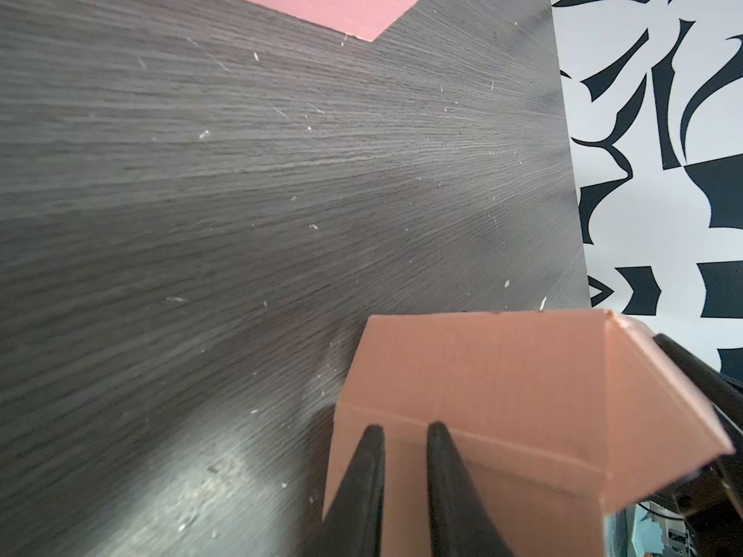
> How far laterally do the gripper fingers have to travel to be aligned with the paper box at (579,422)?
Roughly 45 mm to the right for the paper box at (579,422).
